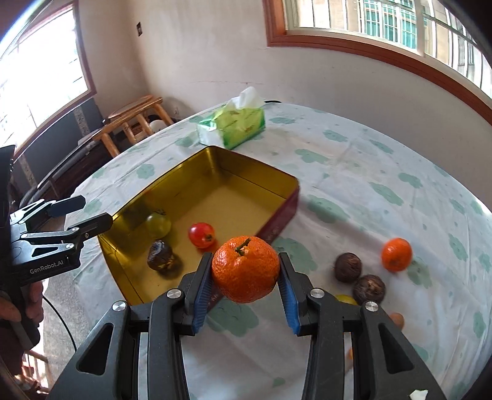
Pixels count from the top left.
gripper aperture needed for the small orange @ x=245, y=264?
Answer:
Roughly 0.038 metres.
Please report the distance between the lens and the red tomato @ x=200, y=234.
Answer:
Roughly 0.217 metres.
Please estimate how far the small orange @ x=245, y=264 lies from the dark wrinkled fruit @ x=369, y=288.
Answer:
Roughly 0.149 metres.
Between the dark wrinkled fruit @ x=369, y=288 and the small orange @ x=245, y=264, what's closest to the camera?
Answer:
The small orange.
